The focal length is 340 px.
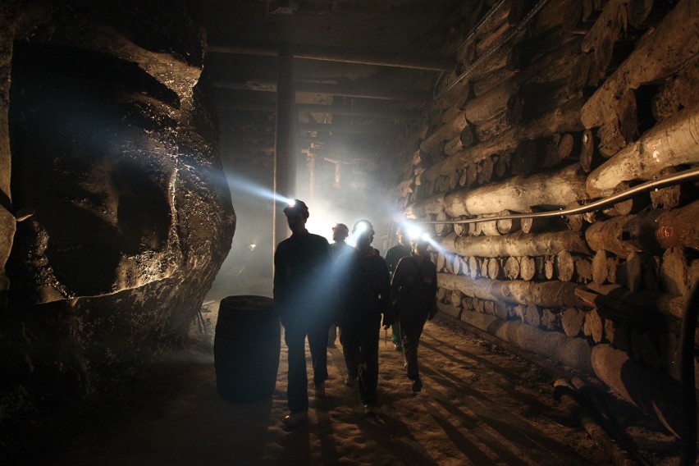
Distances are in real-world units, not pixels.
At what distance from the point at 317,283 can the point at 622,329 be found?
3253 millimetres

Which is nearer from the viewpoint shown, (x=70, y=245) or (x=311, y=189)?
(x=70, y=245)

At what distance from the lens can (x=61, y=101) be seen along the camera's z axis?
3.16 meters

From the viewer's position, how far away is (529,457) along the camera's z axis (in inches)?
116

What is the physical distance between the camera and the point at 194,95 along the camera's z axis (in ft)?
17.6

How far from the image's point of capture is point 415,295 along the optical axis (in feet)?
14.3

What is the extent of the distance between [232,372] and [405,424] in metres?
1.91

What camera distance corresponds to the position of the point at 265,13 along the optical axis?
7484 millimetres

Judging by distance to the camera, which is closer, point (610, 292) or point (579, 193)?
point (610, 292)

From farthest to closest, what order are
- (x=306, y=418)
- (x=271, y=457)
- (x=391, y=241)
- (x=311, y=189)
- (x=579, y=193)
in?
(x=311, y=189), (x=391, y=241), (x=579, y=193), (x=306, y=418), (x=271, y=457)

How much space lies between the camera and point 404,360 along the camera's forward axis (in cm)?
530

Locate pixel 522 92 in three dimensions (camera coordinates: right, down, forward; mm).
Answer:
(2794, -2276, 5504)

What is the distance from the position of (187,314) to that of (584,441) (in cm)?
521

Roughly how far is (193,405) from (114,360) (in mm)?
965

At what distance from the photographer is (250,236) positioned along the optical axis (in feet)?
61.6

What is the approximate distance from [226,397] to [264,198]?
1666cm

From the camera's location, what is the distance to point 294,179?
8.02 m

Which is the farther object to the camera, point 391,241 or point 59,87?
point 391,241

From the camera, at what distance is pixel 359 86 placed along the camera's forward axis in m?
9.96

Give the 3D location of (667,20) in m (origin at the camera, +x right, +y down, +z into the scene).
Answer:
(2.77, -1.86, 2.97)

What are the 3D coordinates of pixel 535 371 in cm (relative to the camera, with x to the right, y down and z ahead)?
(260, 193, 476)

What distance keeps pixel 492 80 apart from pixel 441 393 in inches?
227

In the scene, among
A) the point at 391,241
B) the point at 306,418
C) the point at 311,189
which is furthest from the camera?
the point at 311,189
